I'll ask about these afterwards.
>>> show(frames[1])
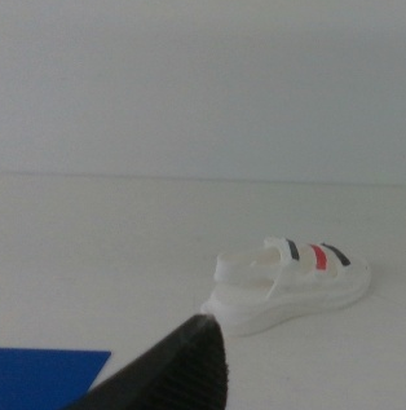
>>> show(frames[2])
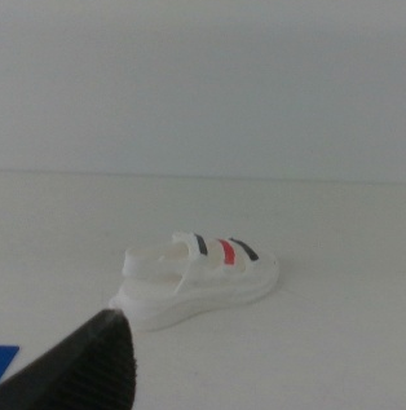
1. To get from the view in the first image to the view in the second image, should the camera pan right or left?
Right
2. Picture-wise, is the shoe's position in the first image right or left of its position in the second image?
Right
